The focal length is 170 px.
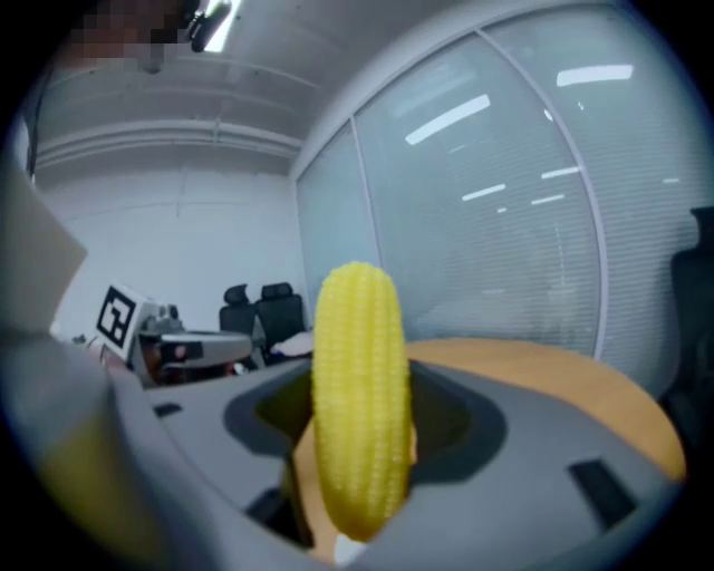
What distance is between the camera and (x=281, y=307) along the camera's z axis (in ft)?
5.572

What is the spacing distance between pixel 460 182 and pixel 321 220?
121.1 cm

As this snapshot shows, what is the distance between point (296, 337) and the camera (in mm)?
1630

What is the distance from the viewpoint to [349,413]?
68mm

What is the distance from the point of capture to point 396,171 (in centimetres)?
87.7

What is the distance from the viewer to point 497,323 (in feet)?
1.990

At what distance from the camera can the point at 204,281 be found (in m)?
1.371

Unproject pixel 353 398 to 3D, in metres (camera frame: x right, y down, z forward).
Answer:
(-0.004, 0.055, 0.068)

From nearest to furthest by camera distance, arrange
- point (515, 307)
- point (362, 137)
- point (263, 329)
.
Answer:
1. point (515, 307)
2. point (362, 137)
3. point (263, 329)

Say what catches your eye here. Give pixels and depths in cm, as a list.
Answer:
- corn cob (359,403): 6.8 cm

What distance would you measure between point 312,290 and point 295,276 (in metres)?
0.392

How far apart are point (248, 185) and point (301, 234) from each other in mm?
972

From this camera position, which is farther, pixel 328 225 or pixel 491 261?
pixel 328 225

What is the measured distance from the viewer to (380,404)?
69 millimetres

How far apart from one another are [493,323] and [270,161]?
2.910 meters

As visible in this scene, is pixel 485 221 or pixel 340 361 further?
pixel 485 221

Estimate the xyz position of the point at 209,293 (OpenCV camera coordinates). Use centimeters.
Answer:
(-158.9, 14.2, 139.4)

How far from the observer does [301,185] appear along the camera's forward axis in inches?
69.87
